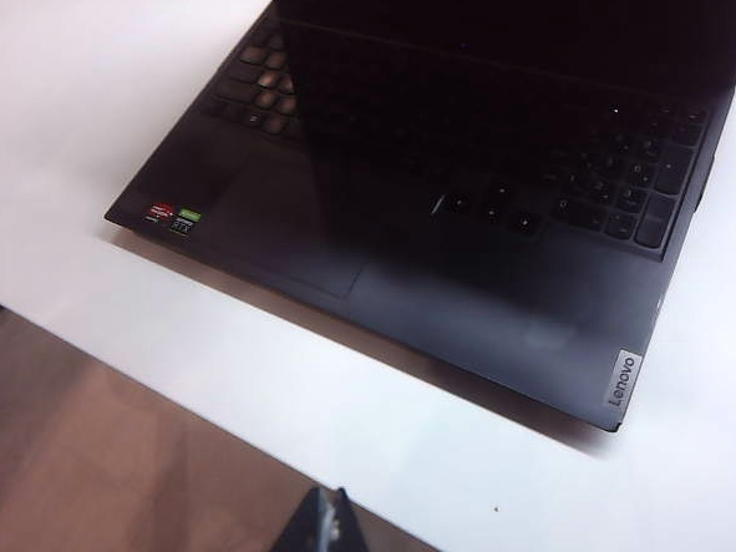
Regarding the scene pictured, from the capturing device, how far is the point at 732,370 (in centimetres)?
29.2

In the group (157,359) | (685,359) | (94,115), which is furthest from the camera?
(94,115)

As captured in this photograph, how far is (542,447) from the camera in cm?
29.3

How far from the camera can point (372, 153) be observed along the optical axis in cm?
38.2

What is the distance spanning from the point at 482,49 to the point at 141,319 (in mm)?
303

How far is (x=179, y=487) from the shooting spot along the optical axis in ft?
3.64

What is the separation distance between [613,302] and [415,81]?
209 millimetres

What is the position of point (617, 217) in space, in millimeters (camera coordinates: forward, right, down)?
(322, 142, -33)

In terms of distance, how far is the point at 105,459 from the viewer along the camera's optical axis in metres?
1.17

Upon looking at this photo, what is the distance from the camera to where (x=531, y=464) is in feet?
0.95

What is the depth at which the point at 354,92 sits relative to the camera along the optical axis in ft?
1.35

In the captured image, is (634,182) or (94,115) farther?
(94,115)

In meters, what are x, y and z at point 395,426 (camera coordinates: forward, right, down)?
(0.315, 0.015, 0.084)

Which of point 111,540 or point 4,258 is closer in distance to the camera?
point 4,258

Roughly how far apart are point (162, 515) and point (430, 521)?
3.165 feet

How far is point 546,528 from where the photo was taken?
0.28m

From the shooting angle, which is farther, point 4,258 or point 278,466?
point 278,466

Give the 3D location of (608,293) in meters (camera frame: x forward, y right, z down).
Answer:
(0.302, 0.128, 0.009)

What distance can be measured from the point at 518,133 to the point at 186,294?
0.801 ft

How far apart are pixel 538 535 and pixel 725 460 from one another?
0.10m

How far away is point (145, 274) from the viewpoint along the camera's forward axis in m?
0.40

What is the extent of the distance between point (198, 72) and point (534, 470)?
411mm

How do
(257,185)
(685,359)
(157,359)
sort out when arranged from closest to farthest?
(685,359)
(157,359)
(257,185)
